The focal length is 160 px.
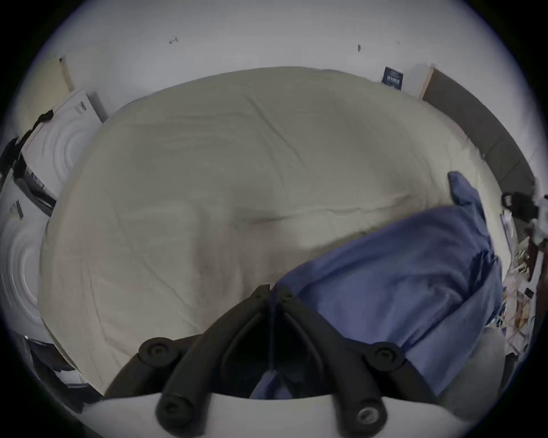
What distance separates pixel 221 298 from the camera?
132 millimetres

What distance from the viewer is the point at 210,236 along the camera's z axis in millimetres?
158

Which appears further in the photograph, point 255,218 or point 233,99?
point 233,99

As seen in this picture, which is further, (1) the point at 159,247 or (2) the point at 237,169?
(2) the point at 237,169

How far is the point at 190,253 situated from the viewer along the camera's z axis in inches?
5.89

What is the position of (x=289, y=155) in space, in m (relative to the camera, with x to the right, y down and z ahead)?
(0.021, -0.087, 0.208)

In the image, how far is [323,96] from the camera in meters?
0.32

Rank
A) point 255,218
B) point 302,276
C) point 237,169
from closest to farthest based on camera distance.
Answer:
point 302,276 → point 255,218 → point 237,169

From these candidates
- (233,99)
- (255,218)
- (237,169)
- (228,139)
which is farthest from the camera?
(233,99)

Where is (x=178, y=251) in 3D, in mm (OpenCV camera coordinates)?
(-101, 33, 150)

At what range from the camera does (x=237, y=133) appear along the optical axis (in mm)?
231

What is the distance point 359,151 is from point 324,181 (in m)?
0.10

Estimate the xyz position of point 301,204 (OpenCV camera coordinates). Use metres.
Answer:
(0.030, -0.017, 0.175)

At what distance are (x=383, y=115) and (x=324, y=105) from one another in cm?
17.5

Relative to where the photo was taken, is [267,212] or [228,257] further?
[267,212]

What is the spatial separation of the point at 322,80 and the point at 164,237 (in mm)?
661

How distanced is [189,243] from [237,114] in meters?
0.26

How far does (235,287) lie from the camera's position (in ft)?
0.45

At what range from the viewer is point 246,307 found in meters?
0.08

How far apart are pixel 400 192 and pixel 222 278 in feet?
0.84

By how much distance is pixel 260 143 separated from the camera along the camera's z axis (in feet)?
0.72

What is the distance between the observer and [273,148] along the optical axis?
0.21 m

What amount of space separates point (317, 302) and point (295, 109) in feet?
1.09
